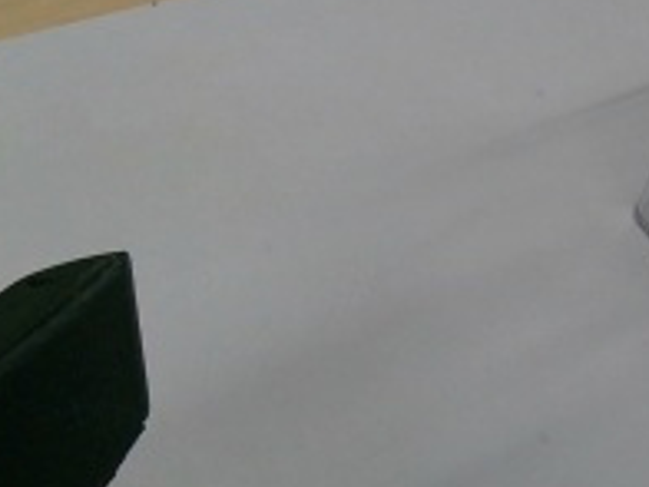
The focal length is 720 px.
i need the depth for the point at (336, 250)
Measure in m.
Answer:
0.240 m
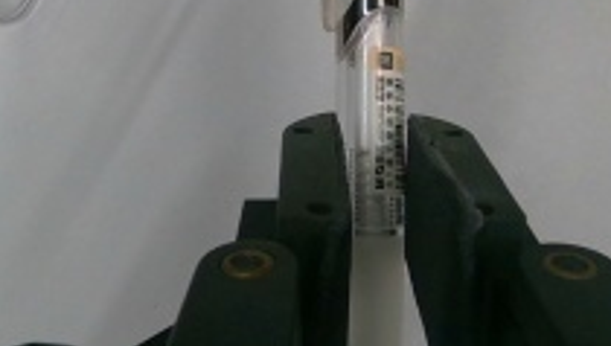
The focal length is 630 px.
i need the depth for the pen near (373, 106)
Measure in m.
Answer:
0.096 m
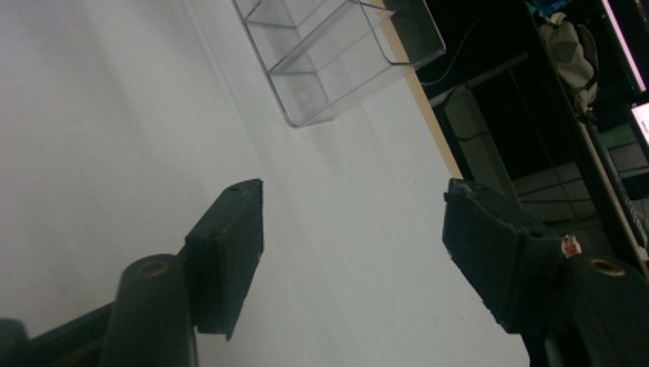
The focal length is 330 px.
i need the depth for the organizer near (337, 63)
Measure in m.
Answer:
0.204 m
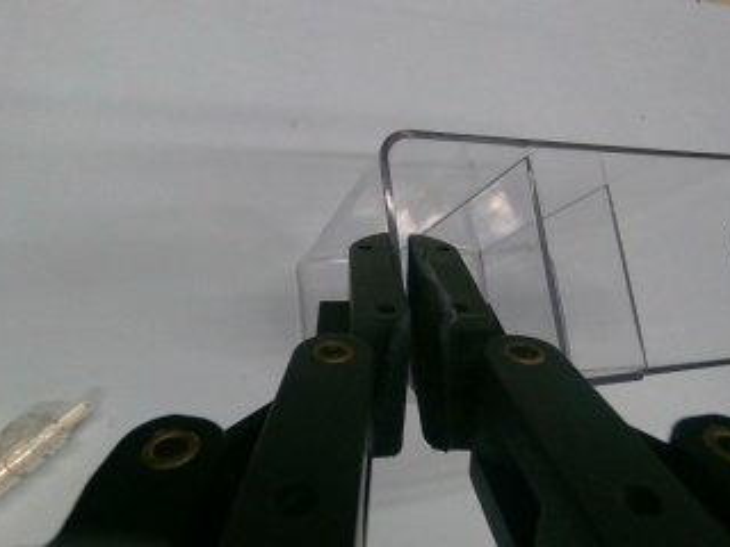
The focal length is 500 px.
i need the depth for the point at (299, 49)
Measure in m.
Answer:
0.229 m
